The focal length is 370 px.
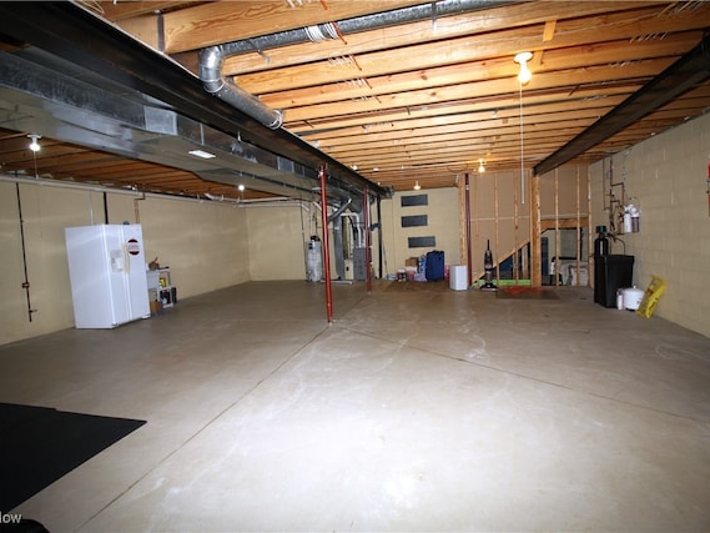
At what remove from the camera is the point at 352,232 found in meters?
10.7

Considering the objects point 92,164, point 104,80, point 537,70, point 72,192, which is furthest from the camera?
point 72,192

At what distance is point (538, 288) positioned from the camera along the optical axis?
25.9 ft

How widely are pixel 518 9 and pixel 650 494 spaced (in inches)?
102

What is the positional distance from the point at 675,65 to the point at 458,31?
1.81m

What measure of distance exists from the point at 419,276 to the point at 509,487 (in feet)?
26.3

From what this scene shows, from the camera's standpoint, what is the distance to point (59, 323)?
6.05 metres

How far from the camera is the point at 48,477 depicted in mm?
2147

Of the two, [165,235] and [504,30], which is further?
[165,235]

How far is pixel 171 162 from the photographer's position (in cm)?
422

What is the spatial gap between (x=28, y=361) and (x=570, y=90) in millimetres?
6497

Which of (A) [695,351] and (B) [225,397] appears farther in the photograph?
(A) [695,351]

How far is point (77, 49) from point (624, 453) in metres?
3.64

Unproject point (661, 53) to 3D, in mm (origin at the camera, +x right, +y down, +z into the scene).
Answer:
(2142, -1489, 2620)

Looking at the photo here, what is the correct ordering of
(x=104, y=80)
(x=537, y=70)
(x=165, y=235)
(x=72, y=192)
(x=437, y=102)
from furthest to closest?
(x=165, y=235) → (x=72, y=192) → (x=437, y=102) → (x=537, y=70) → (x=104, y=80)

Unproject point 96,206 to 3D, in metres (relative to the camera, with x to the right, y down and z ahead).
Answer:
(-4.76, -1.10, 6.83)

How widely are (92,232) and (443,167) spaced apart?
20.0 feet

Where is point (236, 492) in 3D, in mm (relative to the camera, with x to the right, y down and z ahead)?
(-625, 1190, 1958)

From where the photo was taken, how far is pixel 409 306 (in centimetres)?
657

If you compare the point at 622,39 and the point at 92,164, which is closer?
the point at 622,39

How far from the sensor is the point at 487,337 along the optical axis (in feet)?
14.7

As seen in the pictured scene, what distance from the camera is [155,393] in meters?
3.25

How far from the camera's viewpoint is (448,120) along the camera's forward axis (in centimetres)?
408
